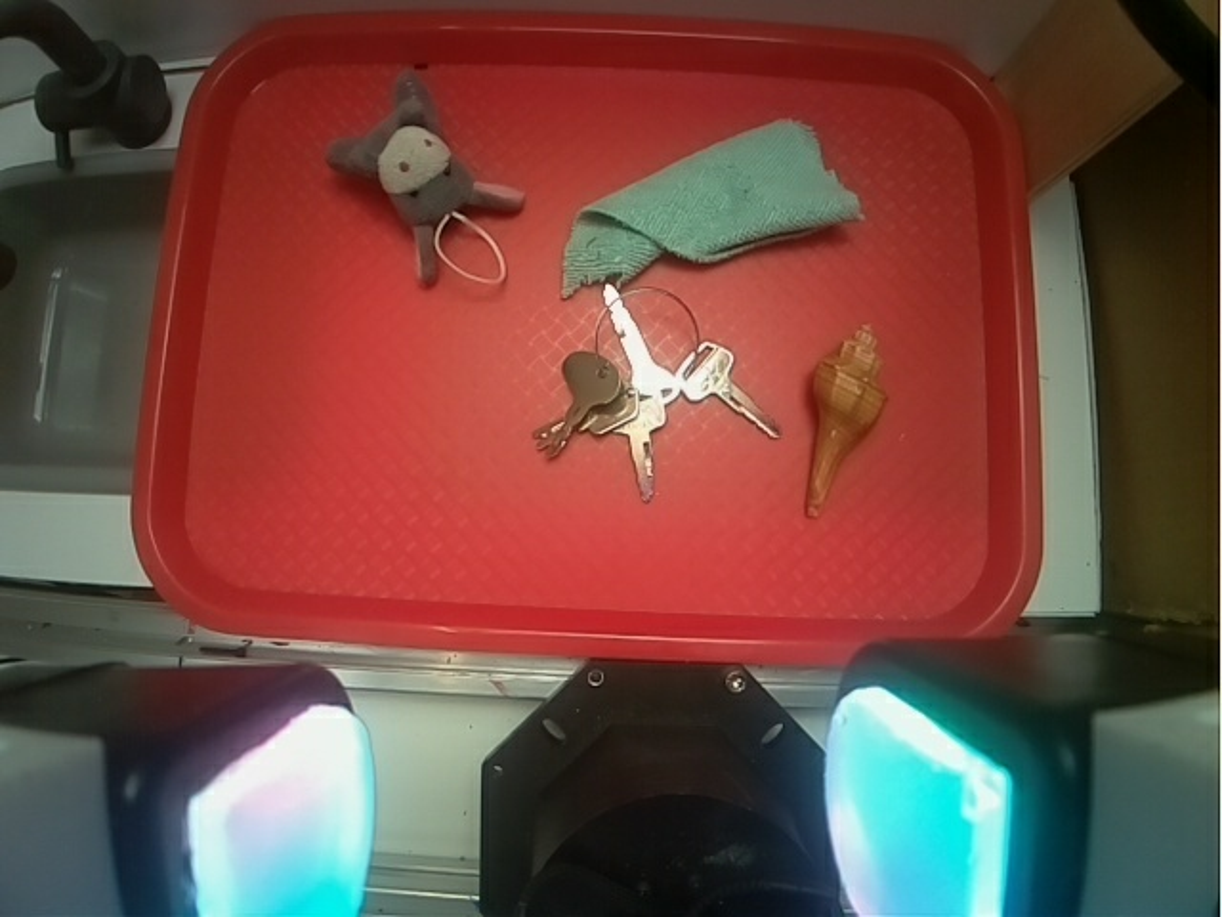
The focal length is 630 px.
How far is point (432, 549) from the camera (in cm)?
29.7
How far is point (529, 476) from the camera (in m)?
0.299
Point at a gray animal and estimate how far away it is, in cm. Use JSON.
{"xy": [422, 172], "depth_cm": 26.9}
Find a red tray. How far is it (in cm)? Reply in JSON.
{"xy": [346, 518], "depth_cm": 29.9}
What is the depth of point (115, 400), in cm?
32.8
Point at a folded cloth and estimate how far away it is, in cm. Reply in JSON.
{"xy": [716, 203], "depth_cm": 30.1}
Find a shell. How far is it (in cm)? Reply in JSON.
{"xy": [841, 419], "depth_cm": 28.7}
